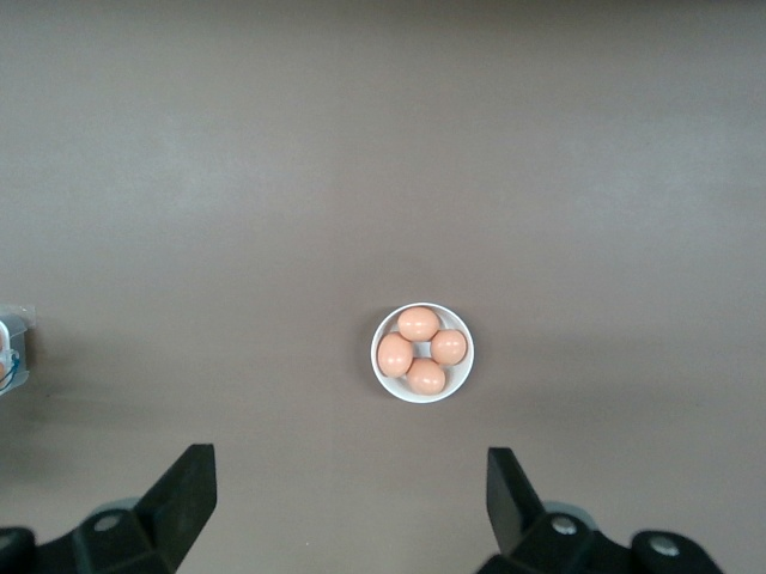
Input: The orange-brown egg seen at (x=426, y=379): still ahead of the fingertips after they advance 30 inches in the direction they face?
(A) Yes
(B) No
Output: B
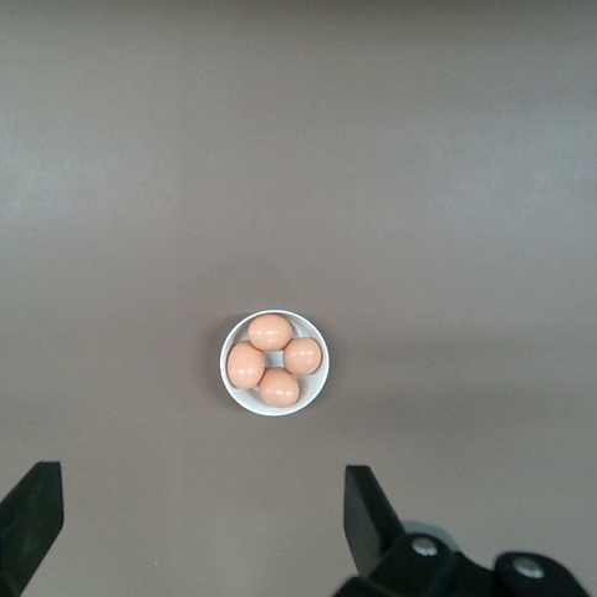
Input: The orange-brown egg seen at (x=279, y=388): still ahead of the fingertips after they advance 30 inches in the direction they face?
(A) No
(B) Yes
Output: A
